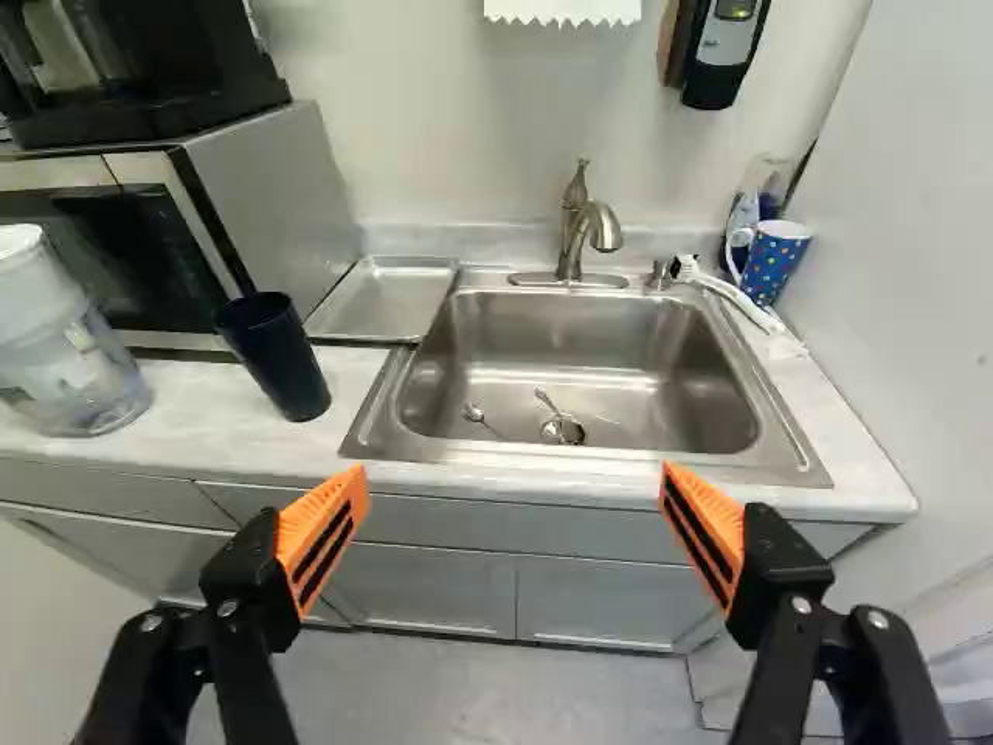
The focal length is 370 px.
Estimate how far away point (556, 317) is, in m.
0.76
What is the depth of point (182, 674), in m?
0.10
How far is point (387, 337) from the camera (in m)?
0.62
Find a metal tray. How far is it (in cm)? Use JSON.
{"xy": [380, 300], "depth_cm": 71.2}
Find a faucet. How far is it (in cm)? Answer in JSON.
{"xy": [573, 236], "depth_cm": 65.9}
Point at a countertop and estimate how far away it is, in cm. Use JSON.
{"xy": [194, 427], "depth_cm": 49.7}
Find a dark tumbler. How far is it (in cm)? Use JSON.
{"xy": [275, 357], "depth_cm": 41.9}
